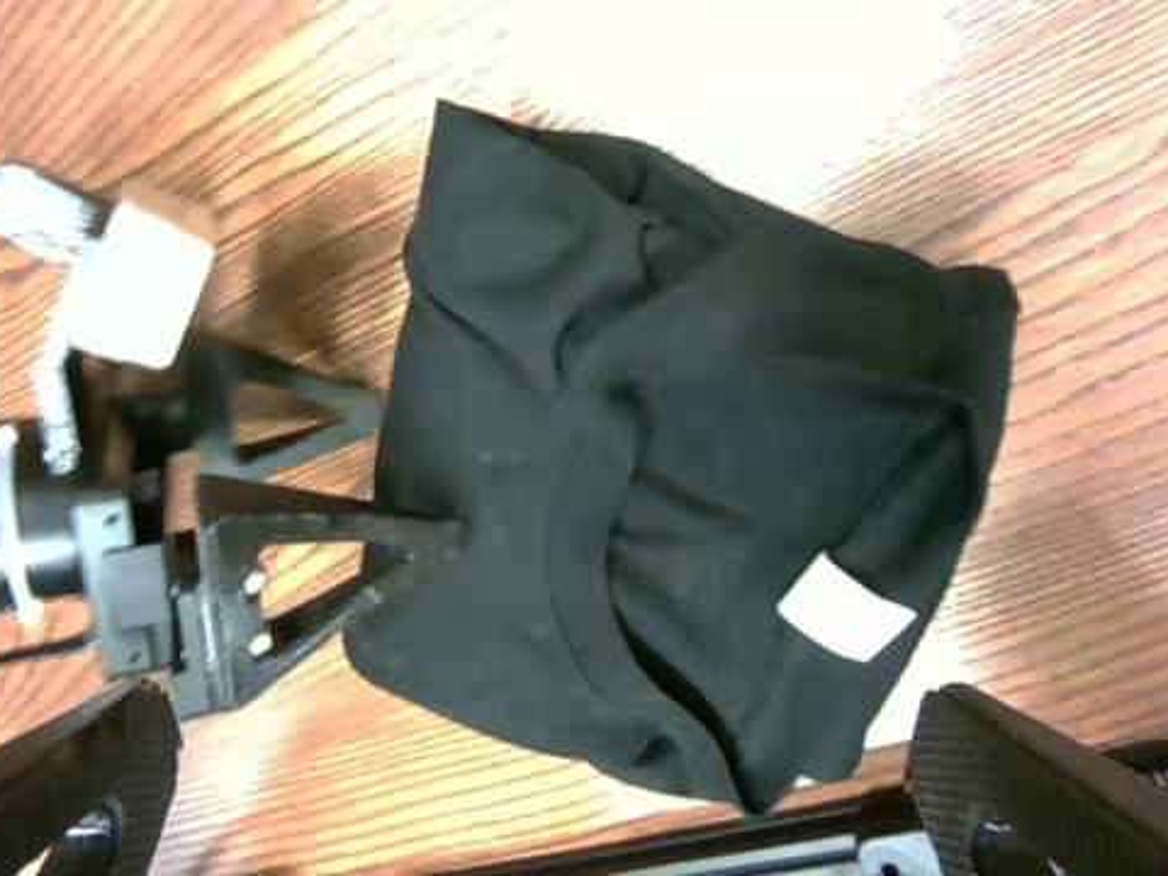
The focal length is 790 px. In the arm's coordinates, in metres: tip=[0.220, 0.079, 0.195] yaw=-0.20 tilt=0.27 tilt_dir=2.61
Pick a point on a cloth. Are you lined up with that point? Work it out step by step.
Cloth: at (704, 378)
Where the gripper would land: (685, 366)
Gap right in the image ≈ 0.006 m
Gap up in the image ≈ -0.005 m
Image right, in the arm's axes = (cos(yaw), sin(yaw)) = (cos(-0.20), sin(-0.20)) = (0.980, -0.199)
Image up, in the arm's axes = (-sin(yaw), cos(yaw)) = (0.199, 0.980)
Move = gap right · image right + gap up · image up = 0.006 · (0.980, -0.199) + (-0.005) · (0.199, 0.980) = (0.005, -0.006) m
Goal = tip + move = (0.220, 0.079) + (0.005, -0.006) = (0.225, 0.073) m
Length of the move = √(0.005² + (-0.006)²) = 0.008 m
Lined up (within 0.02 m)? 0.008 < 0.02, so yes
